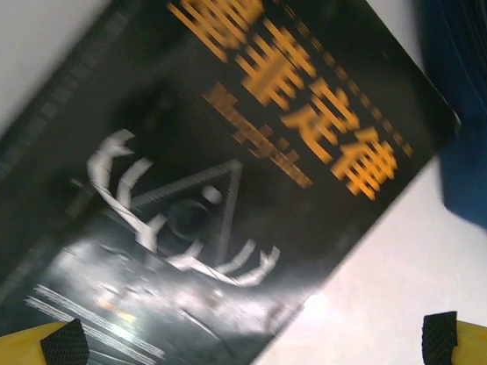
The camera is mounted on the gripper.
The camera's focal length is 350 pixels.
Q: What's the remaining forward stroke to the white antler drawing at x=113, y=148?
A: 2.3 inches.
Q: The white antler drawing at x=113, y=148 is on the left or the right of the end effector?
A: Left.
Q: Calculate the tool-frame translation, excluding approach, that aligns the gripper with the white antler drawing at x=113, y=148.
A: Left 2.1 inches, then up 1.4 inches.
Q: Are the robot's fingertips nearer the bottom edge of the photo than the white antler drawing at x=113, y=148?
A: Yes.
